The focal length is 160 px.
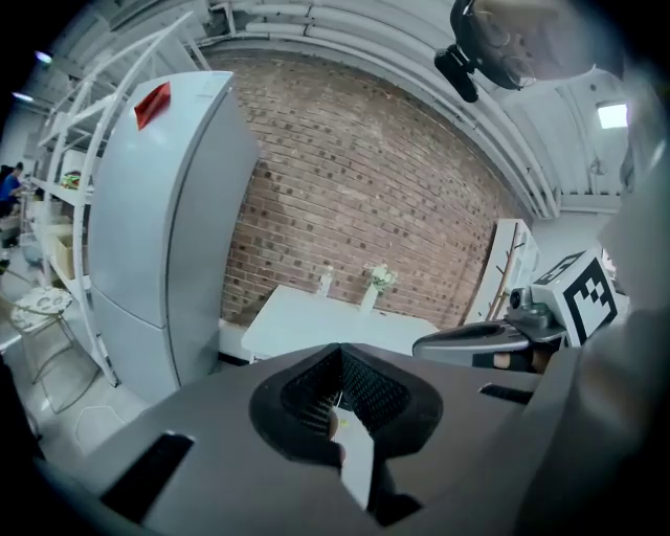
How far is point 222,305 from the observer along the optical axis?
0.927 metres

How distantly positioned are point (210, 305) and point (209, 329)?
166 millimetres

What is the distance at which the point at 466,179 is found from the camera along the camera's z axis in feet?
3.480

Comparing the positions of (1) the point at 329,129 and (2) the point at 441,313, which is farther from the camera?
(2) the point at 441,313

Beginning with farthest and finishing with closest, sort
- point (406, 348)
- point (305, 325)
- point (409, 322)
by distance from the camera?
point (409, 322), point (406, 348), point (305, 325)

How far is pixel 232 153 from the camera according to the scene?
0.505 m

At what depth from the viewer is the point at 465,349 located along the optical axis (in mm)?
105

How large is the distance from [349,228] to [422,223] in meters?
0.562

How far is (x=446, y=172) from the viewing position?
1019 mm

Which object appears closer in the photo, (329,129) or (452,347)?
(452,347)

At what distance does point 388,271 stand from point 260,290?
81.0 centimetres

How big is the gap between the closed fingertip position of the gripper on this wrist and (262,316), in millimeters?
567

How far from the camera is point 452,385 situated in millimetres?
45

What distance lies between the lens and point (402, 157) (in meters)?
0.945

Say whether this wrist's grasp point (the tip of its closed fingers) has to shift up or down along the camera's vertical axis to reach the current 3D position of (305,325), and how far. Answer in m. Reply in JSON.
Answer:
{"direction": "down", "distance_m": 0.198}

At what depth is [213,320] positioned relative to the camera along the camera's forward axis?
78.3cm

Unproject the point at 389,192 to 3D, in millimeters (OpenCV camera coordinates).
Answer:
(363, -489, 978)

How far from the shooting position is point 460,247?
1.167 metres

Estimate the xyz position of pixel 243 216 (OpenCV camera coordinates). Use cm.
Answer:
(-55.5, -29.4, 85.5)

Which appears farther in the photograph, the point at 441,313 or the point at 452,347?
the point at 441,313

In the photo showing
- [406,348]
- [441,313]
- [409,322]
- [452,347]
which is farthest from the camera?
[441,313]

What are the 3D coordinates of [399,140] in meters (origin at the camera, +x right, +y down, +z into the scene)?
(0.454, -0.888, 0.917)

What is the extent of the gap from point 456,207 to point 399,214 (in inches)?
23.32

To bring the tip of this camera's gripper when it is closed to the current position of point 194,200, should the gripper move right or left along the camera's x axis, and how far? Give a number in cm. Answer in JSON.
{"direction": "left", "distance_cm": 47.5}

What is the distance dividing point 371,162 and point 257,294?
113.8 centimetres

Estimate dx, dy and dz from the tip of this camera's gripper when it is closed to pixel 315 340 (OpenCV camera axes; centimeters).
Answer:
(-8.2, 22.7, 44.0)

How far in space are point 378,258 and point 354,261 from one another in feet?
0.559
